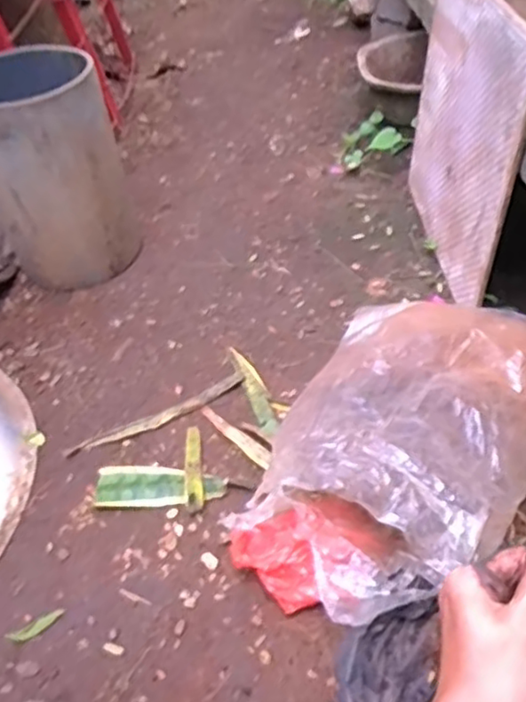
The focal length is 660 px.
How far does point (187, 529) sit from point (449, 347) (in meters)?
0.370

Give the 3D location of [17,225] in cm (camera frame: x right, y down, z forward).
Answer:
(-39.0, -20.0, 105.6)

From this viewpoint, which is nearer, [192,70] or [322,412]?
[322,412]

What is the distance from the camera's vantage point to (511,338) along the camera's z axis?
76.4cm

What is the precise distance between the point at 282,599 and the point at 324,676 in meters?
0.081

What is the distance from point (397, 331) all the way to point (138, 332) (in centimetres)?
43.6

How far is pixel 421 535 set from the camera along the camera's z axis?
1.767 feet

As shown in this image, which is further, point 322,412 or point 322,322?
point 322,322

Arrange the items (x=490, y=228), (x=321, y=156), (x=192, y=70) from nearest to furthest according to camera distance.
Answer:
(x=490, y=228), (x=321, y=156), (x=192, y=70)

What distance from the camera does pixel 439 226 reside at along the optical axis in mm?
1041

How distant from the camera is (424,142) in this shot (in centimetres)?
109.3

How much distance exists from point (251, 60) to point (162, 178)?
56.9 centimetres

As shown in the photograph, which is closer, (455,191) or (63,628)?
(63,628)

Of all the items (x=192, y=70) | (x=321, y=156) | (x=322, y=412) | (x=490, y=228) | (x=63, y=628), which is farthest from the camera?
(x=192, y=70)

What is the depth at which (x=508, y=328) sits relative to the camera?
779 millimetres

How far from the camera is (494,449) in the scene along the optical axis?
0.644 meters

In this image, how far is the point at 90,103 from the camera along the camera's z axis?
3.174ft

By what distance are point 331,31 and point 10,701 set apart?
5.526 ft

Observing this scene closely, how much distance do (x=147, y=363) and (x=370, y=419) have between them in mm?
459

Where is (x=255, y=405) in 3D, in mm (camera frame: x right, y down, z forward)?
(-10, 74, 896)

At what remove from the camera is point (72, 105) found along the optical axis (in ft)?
3.089

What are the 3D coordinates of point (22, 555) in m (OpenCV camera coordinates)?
(-0.278, 0.237, 0.781)

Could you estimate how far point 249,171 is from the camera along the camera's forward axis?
134.0cm
